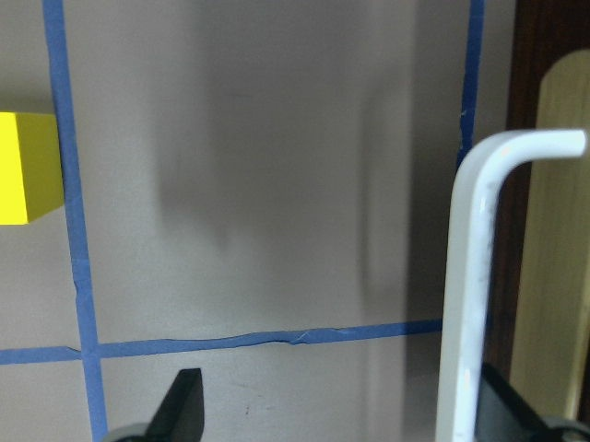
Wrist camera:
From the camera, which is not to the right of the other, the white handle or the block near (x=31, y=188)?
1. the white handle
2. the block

2.

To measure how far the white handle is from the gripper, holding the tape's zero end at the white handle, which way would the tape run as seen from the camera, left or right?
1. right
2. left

2.

